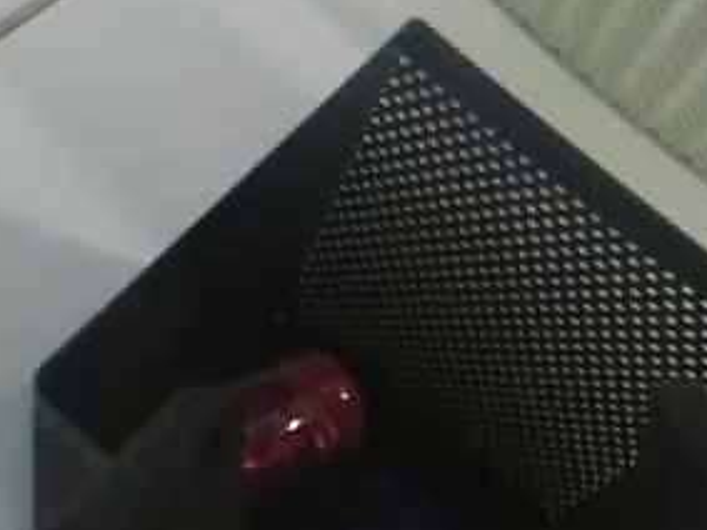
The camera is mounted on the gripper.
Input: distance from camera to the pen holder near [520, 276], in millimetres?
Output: 190 millimetres or so.
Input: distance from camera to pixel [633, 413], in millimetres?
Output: 194 millimetres or so.
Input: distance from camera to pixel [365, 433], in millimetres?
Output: 238 millimetres or so.
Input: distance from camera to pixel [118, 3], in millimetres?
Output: 285 millimetres or so.
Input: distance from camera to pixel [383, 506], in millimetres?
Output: 236 millimetres or so.
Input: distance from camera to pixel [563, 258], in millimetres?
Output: 181 millimetres or so.
